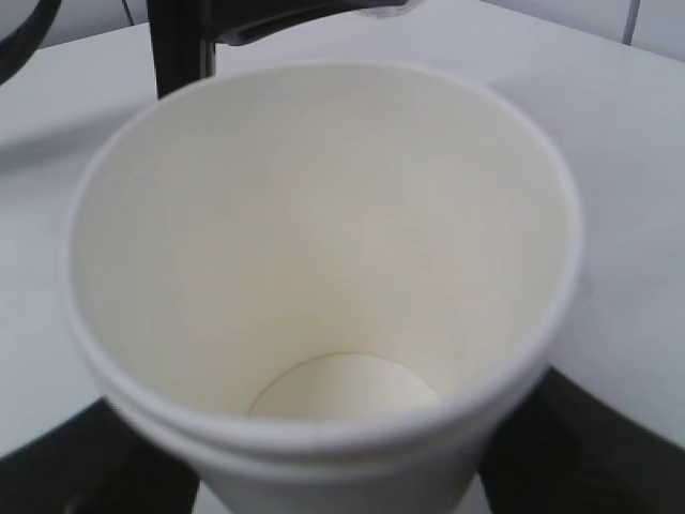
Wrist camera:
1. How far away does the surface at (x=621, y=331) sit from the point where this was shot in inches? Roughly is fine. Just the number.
8
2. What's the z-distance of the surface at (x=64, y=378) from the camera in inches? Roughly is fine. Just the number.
8
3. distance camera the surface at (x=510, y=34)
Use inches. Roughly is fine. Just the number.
18
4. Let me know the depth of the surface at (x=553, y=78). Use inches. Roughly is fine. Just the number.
15
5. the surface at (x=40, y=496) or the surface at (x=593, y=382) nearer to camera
surface at (x=40, y=496)
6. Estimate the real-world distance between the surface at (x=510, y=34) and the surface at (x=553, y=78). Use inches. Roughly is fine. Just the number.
4
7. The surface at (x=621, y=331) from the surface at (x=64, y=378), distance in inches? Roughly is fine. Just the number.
9
